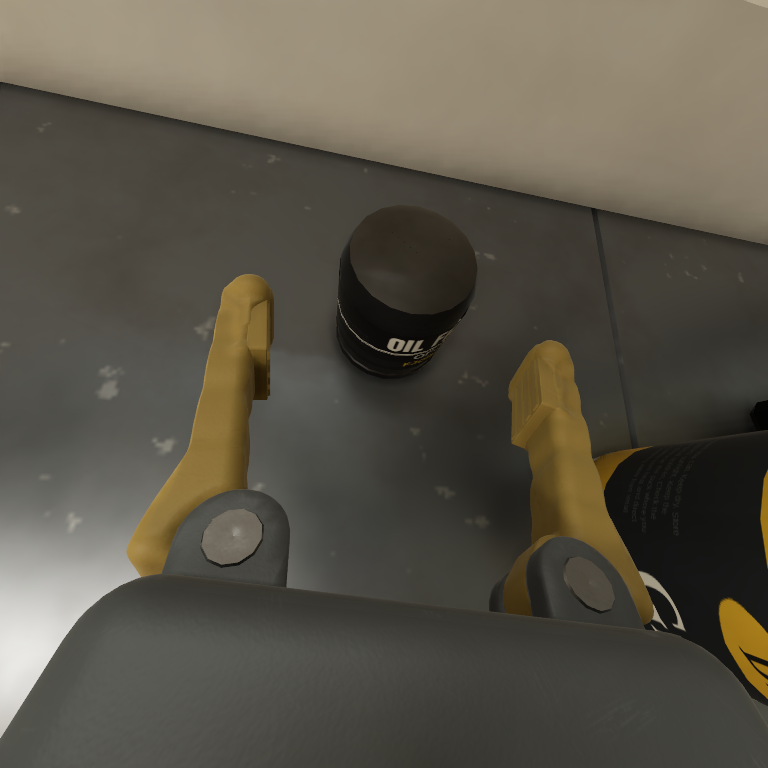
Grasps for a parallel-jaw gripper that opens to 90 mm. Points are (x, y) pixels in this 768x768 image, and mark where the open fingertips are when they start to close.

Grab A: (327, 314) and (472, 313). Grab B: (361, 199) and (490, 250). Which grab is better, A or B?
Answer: A

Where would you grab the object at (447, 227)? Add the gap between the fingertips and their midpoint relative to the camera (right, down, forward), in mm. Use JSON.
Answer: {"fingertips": [[330, 265], [473, 319]], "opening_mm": 90, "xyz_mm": [11, -54, 193]}

